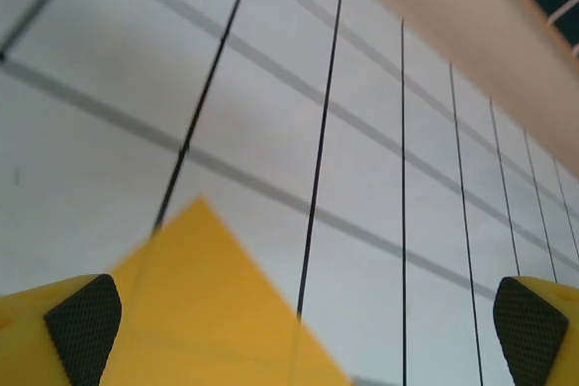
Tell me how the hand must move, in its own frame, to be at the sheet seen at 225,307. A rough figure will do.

4 centimeters left, 10 centimeters down, 8 centimeters forward.

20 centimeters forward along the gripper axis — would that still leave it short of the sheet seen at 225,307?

No.

